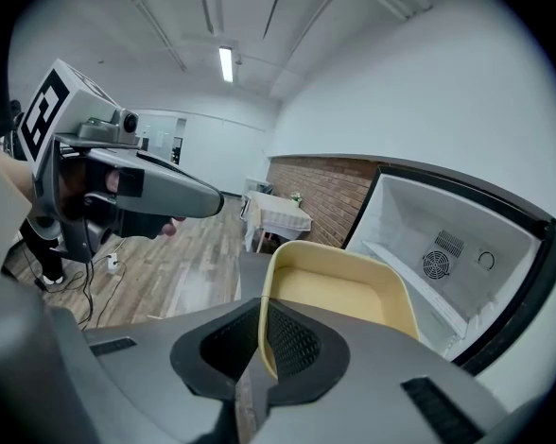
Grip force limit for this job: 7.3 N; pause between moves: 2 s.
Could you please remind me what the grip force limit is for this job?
The grip force limit is 7.3 N.

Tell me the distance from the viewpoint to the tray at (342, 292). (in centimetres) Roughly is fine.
15 centimeters

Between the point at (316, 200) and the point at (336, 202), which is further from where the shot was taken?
the point at (316, 200)

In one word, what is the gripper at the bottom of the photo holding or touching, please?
Container

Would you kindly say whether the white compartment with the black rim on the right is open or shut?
The white compartment is open.

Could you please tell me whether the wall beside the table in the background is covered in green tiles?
No, it's brick.

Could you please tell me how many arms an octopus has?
An octopus has eight arms.

